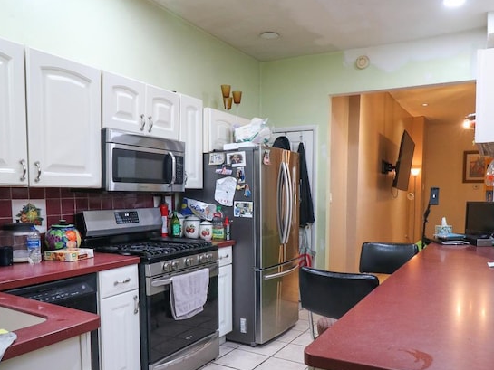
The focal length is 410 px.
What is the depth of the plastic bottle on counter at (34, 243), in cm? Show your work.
Opposite edges: (33, 227), (37, 264)
Actual size ≈ 20.6 cm
Apparent size = √((37 - 33)² + (264 - 227)²) = 37 px
Depth = focal length · actual size / apparent size = 410 · 20.6 / 37 = 228.3 cm
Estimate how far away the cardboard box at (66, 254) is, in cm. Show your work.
Opposite edges: (44, 258), (94, 253)
Actual size ≈ 29.2 cm
Apparent size = √((94 - 44)² + (258 - 253)²) = 50 px
Depth = focal length · actual size / apparent size = 410 · 29.2 / 50 = 239.4 cm
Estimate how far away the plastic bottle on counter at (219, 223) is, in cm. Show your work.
Opposite edges: (218, 208), (218, 241)
Actual size ≈ 27.3 cm
Apparent size = 241 - 208 = 33 px
Depth = focal length · actual size / apparent size = 410 · 27.3 / 33 = 339.2 cm
